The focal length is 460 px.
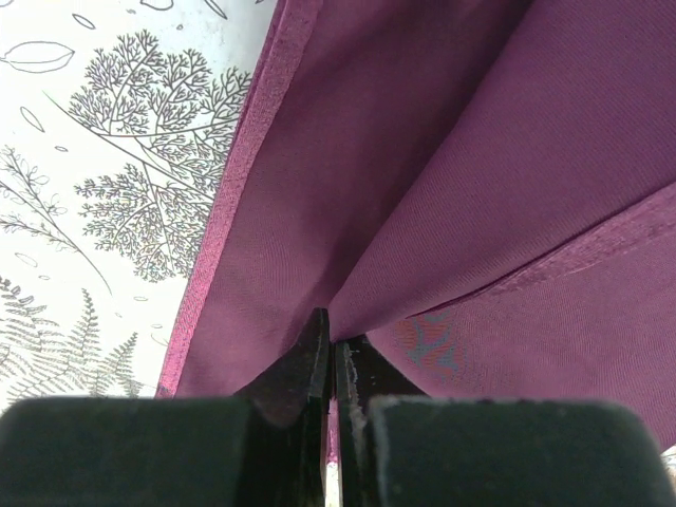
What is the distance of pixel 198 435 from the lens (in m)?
0.03

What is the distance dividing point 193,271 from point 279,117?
70 millimetres

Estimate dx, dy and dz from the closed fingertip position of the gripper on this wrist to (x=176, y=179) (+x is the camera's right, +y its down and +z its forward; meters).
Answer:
(-0.052, -0.045, 0.003)

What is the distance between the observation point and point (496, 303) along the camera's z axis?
17.8cm

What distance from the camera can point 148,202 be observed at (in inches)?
6.22

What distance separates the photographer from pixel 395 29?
0.12 meters

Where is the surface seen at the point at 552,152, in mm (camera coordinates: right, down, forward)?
(58, -27, 123)

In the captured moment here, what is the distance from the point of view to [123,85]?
135mm

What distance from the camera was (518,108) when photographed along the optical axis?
4.71 inches

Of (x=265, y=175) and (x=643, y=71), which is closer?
(x=643, y=71)

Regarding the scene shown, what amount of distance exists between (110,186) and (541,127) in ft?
0.45

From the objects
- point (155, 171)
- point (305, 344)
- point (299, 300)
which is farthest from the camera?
point (299, 300)

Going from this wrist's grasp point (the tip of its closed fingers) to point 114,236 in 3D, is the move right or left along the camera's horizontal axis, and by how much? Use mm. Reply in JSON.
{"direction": "left", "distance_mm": 80}

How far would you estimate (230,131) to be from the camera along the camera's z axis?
143mm

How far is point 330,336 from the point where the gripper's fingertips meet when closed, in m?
0.04

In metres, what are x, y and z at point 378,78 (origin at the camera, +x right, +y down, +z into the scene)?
(0.011, -0.049, 0.128)

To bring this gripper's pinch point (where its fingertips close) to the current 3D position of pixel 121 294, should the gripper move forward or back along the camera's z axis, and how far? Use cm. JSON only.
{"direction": "forward", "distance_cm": 3.3}

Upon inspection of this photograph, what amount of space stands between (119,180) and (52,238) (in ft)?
0.13

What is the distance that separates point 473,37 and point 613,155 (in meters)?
0.05

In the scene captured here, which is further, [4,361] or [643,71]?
[4,361]

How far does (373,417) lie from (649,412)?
0.23 metres

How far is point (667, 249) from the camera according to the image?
0.16 metres

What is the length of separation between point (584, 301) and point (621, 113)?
83mm

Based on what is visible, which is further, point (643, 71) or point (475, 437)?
point (643, 71)

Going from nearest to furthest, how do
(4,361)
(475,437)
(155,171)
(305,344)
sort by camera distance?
(475,437), (305,344), (155,171), (4,361)

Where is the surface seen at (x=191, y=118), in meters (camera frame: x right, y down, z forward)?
(-0.045, -0.041, 0.141)

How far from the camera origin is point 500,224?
13.2 centimetres
